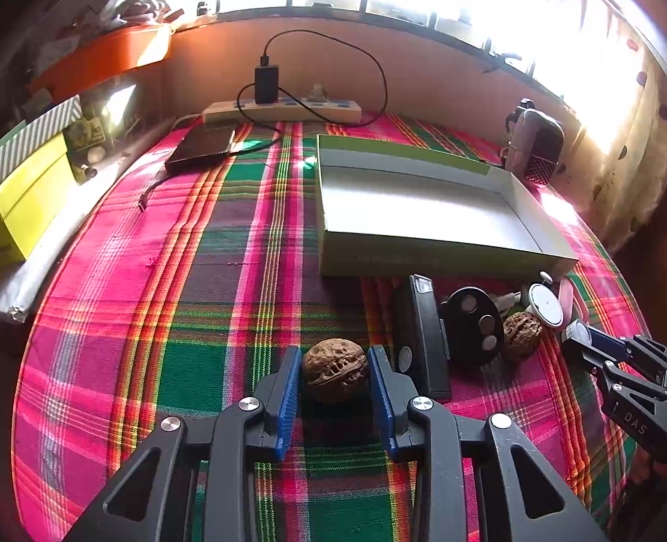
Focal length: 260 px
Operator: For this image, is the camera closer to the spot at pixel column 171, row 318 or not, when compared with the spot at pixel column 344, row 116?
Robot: Yes.
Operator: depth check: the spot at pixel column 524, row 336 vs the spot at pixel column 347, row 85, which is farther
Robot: The spot at pixel column 347, row 85.
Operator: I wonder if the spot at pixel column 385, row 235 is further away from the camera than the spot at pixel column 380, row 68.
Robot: No.
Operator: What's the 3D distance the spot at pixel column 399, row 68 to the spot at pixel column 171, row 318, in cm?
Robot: 55.4 centimeters.
